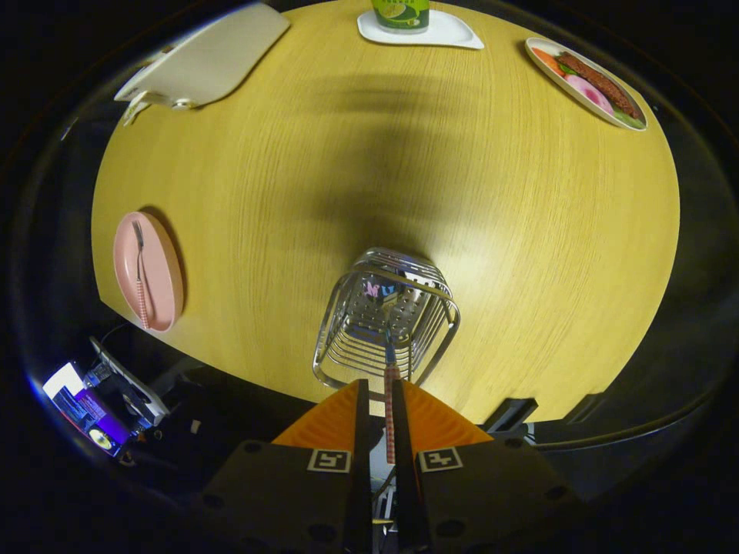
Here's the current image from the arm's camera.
Camera-to-table near (x=498, y=231) range (millimetres)? Roughly is fine. Around 198 mm.
How much farther away does the spot at pixel (x=418, y=335) sit than the spot at pixel (x=451, y=169) (millimetres)? Roughly is fine. Around 43 mm.
If I'm looking through this camera, how far away is the spot at pixel (x=203, y=210) (millimetres)? Roughly is fine. Around 250 mm.
Work out how far the spot at pixel (x=296, y=142) is from the camera's viewpoint. Report lengths in millimetres. Roughly is fine. Around 209 mm.
What's the camera depth reading for the spot at pixel (x=530, y=369) (millimetres)? Roughly is fine. Around 237 mm.
What's the 3D distance the spot at pixel (x=451, y=169) to the table near (x=498, y=231) (millimetres)? Roughly is fine. Around 74 mm.
